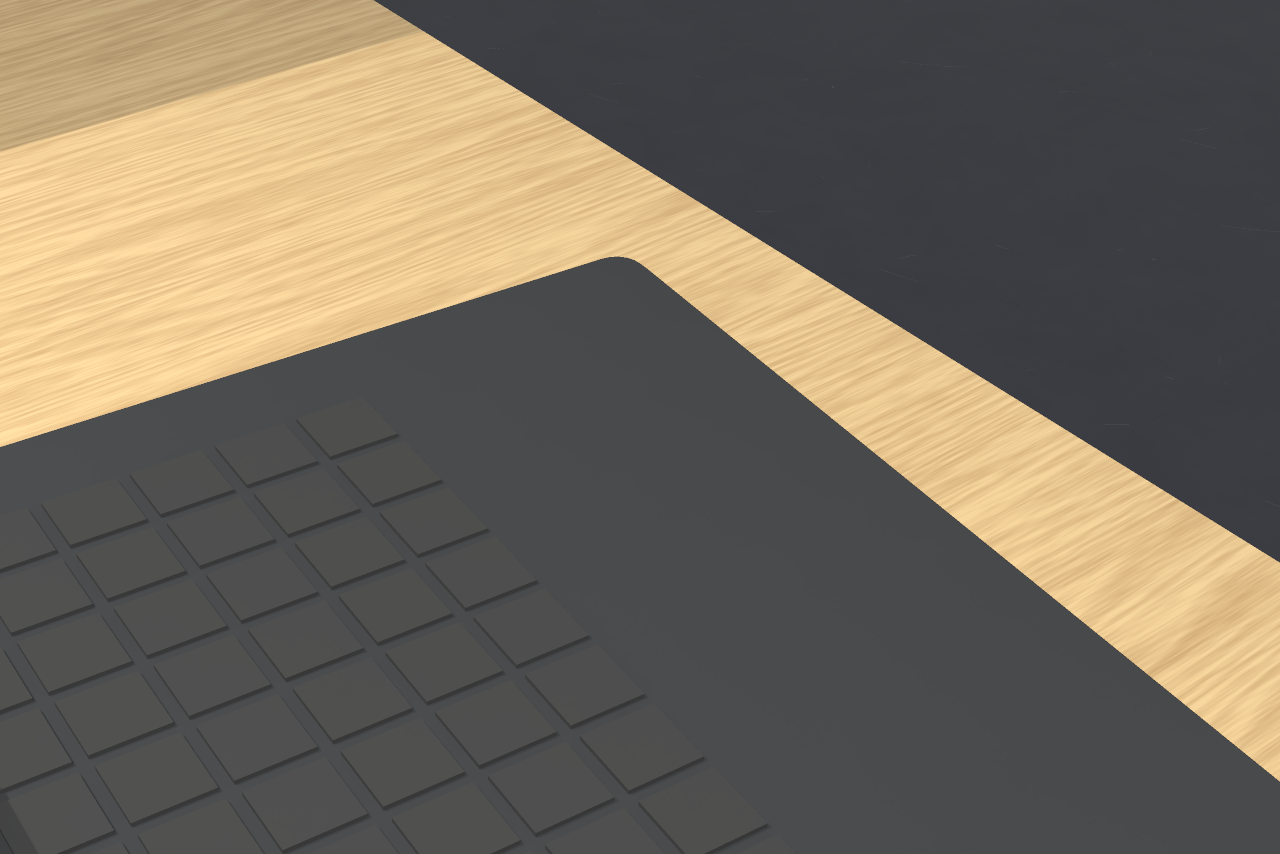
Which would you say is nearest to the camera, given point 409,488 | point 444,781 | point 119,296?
point 444,781

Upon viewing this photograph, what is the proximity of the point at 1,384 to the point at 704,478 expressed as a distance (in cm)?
16.8

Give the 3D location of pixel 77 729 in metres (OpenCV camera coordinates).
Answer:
(-0.100, 0.054, 0.374)

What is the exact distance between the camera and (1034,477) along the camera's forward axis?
471 millimetres

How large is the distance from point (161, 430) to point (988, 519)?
0.18 meters

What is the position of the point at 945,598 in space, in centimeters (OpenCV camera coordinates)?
(6.0, 3.4, 41.4)

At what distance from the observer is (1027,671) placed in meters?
0.40

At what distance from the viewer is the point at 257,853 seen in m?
0.35

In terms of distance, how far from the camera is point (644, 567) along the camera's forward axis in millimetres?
418

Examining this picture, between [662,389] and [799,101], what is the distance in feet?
5.04

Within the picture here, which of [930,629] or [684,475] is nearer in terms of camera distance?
[930,629]

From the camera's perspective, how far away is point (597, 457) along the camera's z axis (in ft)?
1.47

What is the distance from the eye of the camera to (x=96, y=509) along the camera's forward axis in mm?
426

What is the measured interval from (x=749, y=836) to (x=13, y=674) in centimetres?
13.8

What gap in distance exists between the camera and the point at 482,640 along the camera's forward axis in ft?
1.31

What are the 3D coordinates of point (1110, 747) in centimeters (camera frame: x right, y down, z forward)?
(8.5, 5.8, 38.1)

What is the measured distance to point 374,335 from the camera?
18.99 inches

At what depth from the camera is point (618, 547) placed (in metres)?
0.42

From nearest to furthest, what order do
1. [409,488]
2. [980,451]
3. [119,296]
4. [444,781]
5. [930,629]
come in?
1. [444,781]
2. [930,629]
3. [409,488]
4. [980,451]
5. [119,296]

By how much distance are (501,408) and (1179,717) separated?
15.9 centimetres

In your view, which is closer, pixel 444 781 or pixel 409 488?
pixel 444 781

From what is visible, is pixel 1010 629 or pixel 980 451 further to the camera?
pixel 980 451

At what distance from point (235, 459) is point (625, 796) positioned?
124 mm
